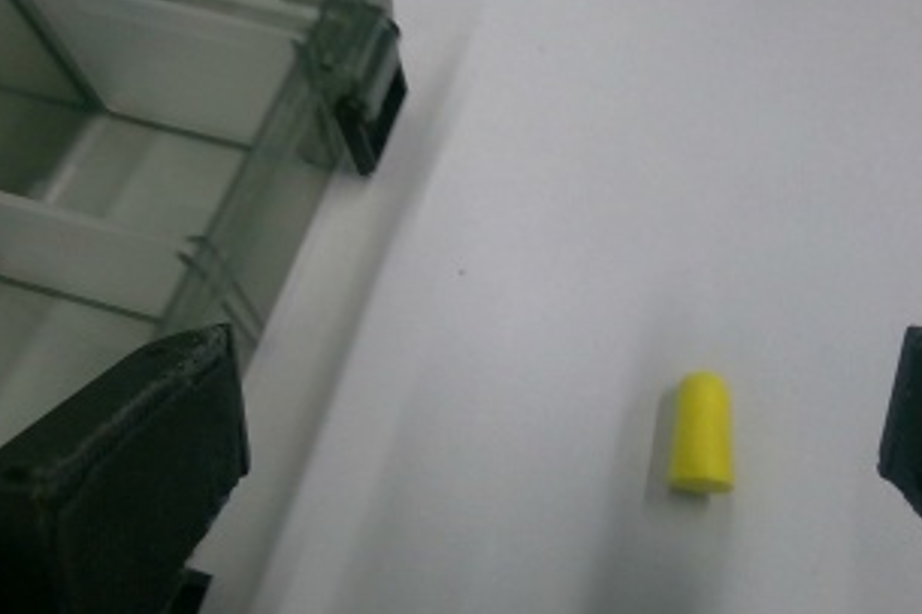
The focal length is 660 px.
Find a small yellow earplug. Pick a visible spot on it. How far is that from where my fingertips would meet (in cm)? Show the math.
Where the fingertips would meet: at (560, 349), depth ≈ 11.4 cm
Small yellow earplug: at (702, 421), depth ≈ 13.3 cm
Ahead = object depth - fingertip depth = 13.3 - 11.4 = 1.9 cm
Right of the fingertips ≈ 3.1 cm
Down from the fingertips ≈ 1.6 cm
Straight-line distance = √(ahead² + right² + down²) = √(1.9² + 3.1² + 1.6²) = 4.0 cm
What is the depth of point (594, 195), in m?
0.169
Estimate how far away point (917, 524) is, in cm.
13.9
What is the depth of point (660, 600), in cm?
13.0
